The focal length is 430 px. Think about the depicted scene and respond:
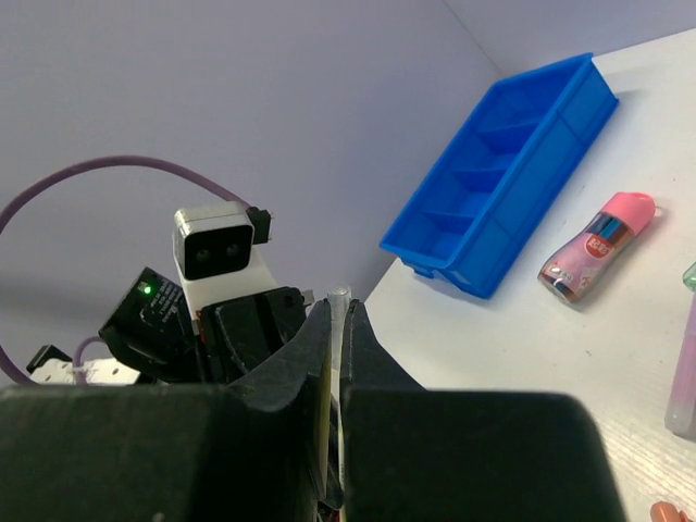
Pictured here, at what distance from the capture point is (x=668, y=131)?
484 mm

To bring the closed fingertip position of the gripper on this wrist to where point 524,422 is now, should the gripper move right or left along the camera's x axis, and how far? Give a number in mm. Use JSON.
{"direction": "right", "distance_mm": 18}

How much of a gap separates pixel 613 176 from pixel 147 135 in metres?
0.658

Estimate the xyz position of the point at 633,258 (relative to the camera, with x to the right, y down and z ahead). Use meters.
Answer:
(0.276, 0.000, 0.423)

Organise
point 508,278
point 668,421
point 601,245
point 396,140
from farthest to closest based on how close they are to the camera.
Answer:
point 396,140 → point 508,278 → point 601,245 → point 668,421

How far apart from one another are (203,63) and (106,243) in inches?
12.65

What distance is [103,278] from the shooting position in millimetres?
668

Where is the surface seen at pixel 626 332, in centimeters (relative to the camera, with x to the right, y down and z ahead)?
(24.5, 6.7, 38.4)

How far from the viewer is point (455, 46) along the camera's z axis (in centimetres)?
81.7

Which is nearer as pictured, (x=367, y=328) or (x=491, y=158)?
(x=367, y=328)

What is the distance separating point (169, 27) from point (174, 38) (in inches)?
0.65

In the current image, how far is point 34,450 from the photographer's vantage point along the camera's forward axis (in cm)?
3.1

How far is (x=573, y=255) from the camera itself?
0.428 meters

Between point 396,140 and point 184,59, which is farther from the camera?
point 396,140

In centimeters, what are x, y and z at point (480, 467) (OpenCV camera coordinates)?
(0.9, 1.5, 3.0)

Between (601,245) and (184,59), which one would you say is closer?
(601,245)

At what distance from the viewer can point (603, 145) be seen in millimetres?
551

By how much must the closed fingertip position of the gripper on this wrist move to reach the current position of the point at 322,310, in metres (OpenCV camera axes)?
(-0.005, -0.003, -0.017)

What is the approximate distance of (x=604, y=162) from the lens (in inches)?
20.95

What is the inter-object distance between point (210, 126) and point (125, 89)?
0.130 m

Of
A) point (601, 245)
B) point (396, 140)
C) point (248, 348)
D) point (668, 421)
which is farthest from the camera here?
point (396, 140)

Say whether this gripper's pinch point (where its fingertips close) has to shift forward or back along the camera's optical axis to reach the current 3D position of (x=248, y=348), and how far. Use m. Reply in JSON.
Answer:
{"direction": "forward", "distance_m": 0.093}

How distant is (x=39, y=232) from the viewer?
2.055 ft

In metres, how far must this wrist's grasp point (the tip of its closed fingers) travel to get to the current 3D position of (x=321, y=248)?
0.643

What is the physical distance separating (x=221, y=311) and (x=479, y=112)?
598 millimetres

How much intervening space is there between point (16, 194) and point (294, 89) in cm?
44.6

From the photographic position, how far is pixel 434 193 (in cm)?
69.4
